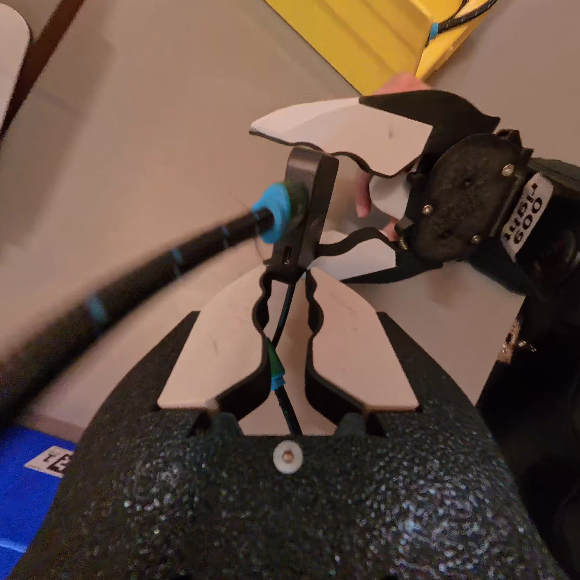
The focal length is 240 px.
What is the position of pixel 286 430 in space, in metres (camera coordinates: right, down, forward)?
(-0.003, 0.152, 0.262)

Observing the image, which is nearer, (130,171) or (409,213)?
(409,213)

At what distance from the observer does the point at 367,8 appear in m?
0.200

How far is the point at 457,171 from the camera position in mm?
132

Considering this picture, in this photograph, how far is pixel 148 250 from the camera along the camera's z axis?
0.844 ft

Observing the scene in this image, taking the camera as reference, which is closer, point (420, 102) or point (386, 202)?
point (420, 102)

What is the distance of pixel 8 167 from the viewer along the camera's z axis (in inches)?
9.77

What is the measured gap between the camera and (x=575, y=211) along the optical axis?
0.306 ft

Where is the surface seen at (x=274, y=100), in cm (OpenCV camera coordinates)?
(-1.8, -20.9, 26.9)

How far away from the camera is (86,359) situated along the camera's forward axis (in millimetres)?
250

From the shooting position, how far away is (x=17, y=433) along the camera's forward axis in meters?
0.232

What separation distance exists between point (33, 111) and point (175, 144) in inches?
5.71

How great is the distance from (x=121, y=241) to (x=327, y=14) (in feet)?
0.980

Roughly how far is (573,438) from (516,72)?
16.27 inches

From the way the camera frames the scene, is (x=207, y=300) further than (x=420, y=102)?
Yes

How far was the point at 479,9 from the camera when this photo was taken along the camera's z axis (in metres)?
0.221

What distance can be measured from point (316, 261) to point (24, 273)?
0.980 ft

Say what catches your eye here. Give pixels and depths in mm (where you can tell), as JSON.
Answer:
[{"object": "braided black cable", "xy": [131, 291]}, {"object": "grey table", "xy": [141, 125], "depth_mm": 259}, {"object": "blue bin", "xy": [25, 470], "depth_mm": 199}, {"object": "switch", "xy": [310, 204], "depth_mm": 106}, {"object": "thin black cable", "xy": [284, 310]}, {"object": "yellow bin", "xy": [376, 40], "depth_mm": 216}]
